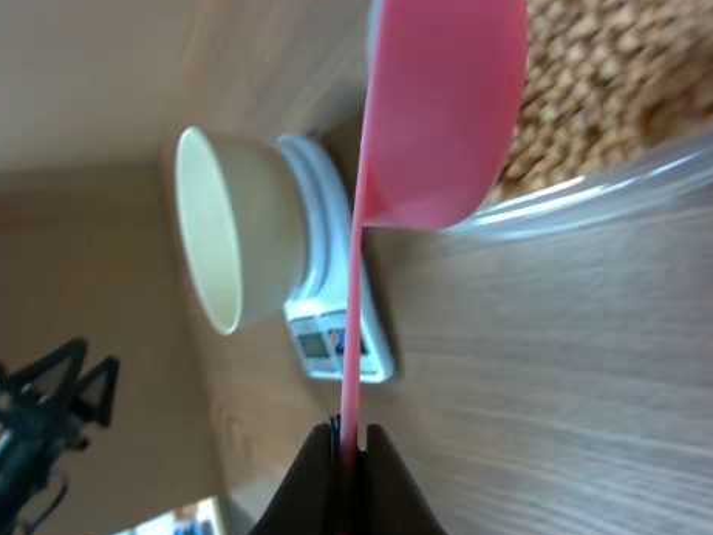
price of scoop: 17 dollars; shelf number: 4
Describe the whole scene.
A dark gripper holds a pink scoop over a wood-grain surface, beside a clear container filled with small tan pieces. A cream-coloured cup sits on a white kitchen scale nearby. A blurry black device with a cable is visible in the background on the left.
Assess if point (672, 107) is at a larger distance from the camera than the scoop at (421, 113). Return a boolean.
true
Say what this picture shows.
The picture shows a gripper holding a pink scoop near a clear container of small tan pieces, with a cup on a white scale nearby.
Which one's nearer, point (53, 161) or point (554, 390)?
point (554, 390)
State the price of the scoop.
The scoop's price is 17 dollars.
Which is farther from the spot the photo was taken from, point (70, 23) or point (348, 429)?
point (70, 23)
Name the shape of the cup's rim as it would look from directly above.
The cup's rim is round.
